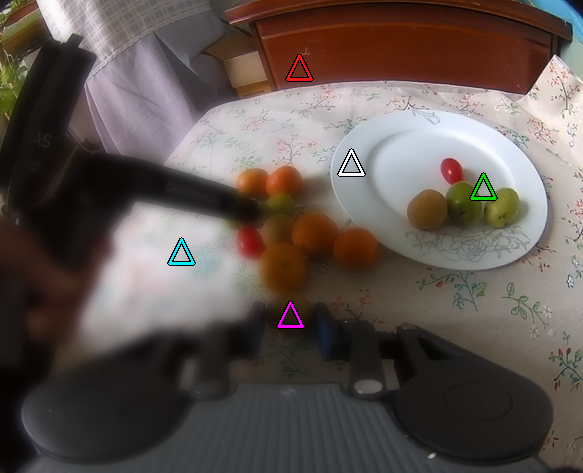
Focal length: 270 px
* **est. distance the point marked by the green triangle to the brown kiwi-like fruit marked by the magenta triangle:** 0.20 meters
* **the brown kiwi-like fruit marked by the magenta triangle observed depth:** 0.13 meters
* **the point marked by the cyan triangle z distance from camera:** 0.24 meters
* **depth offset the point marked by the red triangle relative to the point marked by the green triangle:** 0.15 meters
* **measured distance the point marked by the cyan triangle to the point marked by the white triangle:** 0.18 meters
